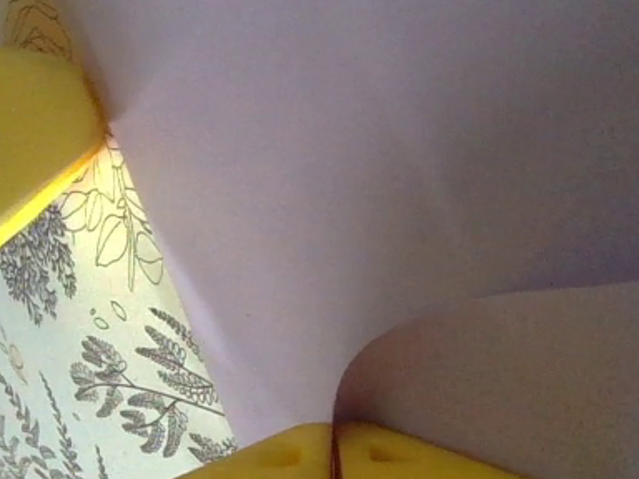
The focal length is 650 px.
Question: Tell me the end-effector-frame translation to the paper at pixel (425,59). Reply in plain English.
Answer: Move 0.9 cm right, 5.7 cm up and 0.1 cm back.

